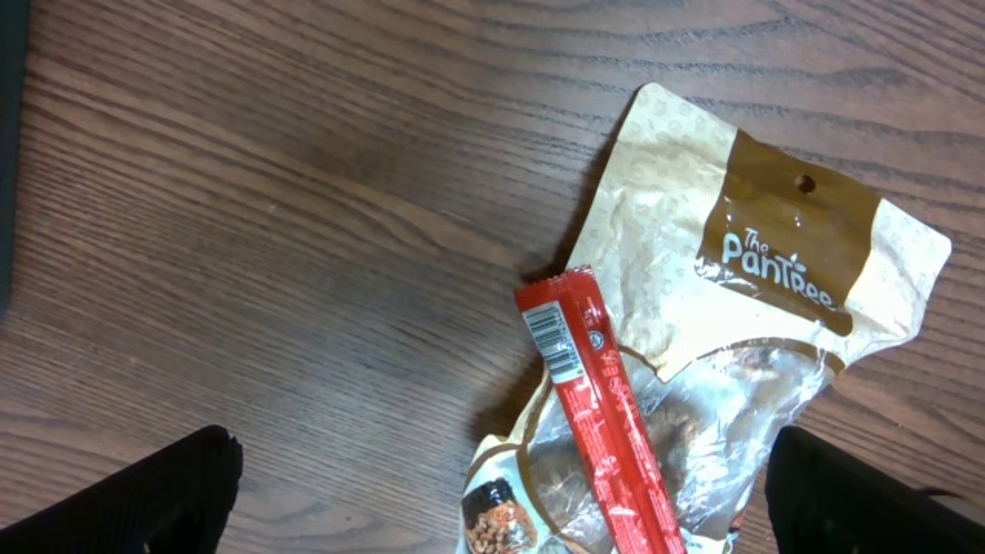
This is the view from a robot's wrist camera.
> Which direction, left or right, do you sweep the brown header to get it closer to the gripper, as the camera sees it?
left
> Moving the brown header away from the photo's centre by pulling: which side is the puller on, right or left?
right
